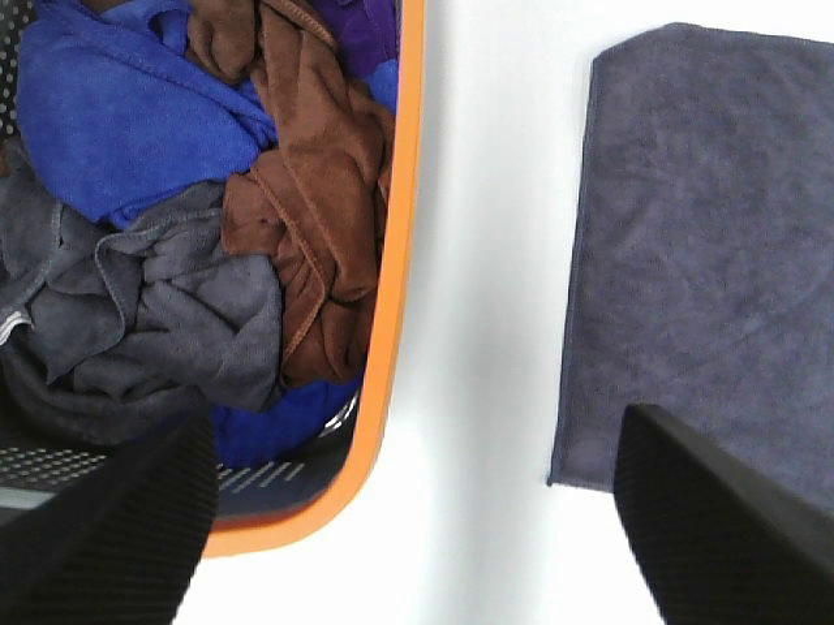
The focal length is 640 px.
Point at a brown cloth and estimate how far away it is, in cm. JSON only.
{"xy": [308, 207], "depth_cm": 36.8}
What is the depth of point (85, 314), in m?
0.38
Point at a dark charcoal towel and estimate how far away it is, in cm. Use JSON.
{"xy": [701, 305], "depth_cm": 44.1}
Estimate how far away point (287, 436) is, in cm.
37.2
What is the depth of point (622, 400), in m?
0.43
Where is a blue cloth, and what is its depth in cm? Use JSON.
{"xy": [250, 439], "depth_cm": 36.6}
